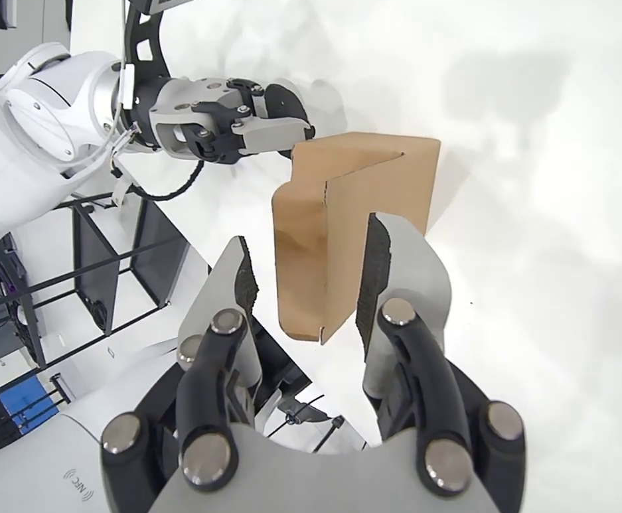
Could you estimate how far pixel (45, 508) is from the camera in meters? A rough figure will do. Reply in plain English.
Somewhere near 0.33 m.

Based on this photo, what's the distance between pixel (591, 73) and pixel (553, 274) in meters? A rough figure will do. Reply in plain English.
approx 0.14 m

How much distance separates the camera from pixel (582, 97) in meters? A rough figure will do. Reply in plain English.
Approximately 0.17 m.

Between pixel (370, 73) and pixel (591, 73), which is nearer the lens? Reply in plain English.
It's pixel (591, 73).

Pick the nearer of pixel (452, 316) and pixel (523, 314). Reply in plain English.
Pixel (523, 314) is closest.

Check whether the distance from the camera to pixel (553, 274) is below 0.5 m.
Yes.

